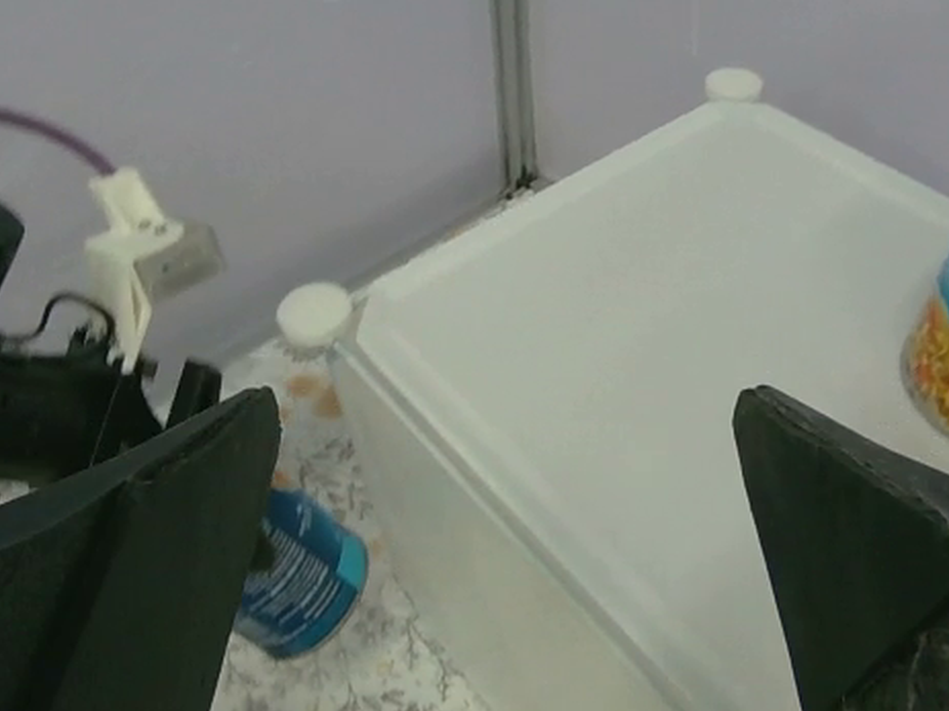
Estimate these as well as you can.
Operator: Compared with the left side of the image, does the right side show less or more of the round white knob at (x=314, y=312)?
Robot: less
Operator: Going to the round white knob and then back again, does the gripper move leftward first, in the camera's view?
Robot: yes
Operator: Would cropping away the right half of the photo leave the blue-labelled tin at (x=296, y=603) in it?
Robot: yes
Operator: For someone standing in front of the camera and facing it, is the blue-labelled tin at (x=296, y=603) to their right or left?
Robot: right
